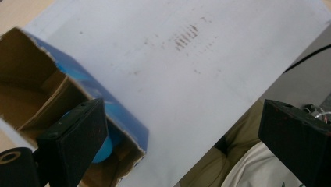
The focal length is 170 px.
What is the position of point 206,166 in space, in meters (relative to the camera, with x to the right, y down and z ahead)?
(0.128, 0.230, 0.529)

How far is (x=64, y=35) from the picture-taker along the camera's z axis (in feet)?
1.269

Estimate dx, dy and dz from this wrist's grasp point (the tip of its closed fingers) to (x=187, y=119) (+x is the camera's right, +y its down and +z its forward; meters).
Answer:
(0.044, 0.055, 0.297)

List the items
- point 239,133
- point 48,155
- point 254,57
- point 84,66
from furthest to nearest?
1. point 239,133
2. point 254,57
3. point 84,66
4. point 48,155

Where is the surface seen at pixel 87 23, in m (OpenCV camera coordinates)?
(-0.181, -0.166, 0.393)

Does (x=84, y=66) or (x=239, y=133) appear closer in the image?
(x=84, y=66)

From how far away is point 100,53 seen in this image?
0.395 m

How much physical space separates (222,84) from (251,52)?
115 millimetres

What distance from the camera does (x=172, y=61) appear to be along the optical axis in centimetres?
41.1

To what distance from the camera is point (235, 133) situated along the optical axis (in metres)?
0.580

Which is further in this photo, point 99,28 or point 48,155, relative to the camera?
point 99,28

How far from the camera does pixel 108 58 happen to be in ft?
1.302

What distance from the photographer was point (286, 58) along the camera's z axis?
43.8 cm

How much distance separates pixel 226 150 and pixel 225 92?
275 mm

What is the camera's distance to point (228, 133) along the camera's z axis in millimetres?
606

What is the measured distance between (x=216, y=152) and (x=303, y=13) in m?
0.465

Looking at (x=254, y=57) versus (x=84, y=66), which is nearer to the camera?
(x=84, y=66)

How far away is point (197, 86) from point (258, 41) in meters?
0.199

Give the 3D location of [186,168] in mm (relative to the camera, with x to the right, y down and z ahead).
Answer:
(50, 178, 407)

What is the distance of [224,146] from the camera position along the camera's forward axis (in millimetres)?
613

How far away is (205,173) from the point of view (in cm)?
52.4

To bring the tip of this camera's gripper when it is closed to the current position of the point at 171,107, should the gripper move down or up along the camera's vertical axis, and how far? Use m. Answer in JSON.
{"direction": "down", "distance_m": 0.026}

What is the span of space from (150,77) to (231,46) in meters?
0.218

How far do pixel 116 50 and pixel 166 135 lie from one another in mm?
235

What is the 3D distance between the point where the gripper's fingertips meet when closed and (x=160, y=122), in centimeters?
29.7

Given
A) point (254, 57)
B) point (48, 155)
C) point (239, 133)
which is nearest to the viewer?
point (48, 155)

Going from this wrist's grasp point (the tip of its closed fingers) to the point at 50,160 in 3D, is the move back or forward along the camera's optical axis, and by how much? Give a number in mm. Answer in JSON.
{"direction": "back", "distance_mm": 53}
